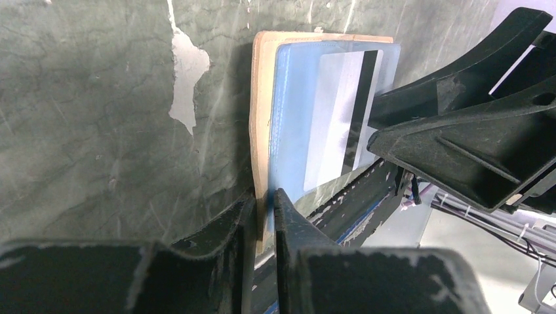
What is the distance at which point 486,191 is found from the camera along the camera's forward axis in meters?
0.163

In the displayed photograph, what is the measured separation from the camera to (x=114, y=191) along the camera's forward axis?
102 mm

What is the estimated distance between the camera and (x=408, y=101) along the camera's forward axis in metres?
0.188

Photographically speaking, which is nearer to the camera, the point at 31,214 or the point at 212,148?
the point at 31,214

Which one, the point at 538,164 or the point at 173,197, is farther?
the point at 538,164

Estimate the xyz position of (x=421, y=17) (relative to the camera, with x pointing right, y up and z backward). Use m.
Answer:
(0.129, 0.127, -0.252)

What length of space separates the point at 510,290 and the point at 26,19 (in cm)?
121.4

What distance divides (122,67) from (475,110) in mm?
161

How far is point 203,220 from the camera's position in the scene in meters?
0.140

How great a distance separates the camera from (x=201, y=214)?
0.138 m

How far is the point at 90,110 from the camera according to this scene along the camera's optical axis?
0.285 ft

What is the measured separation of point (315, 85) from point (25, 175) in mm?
117

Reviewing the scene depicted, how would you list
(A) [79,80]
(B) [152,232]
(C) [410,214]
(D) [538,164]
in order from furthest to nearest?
(C) [410,214]
(D) [538,164]
(B) [152,232]
(A) [79,80]

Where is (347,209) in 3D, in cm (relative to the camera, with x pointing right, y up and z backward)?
(7.0, -5.1, -28.1)

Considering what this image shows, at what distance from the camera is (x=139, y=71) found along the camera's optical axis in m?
0.094

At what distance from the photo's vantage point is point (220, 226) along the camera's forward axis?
0.092 m

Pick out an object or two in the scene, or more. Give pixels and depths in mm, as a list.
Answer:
- sleeve (341, 118): 172 mm
- beige cover (263, 98): 117 mm

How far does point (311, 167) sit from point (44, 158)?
0.413ft
